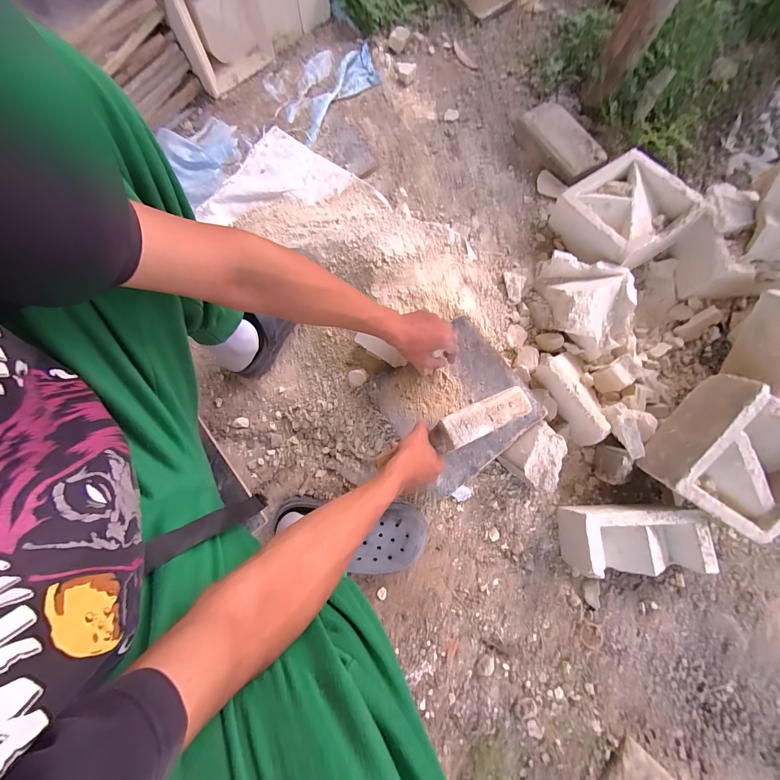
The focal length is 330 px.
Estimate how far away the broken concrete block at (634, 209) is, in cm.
72.3
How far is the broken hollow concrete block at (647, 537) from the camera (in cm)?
58.7
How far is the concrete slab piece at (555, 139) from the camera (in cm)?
80.6
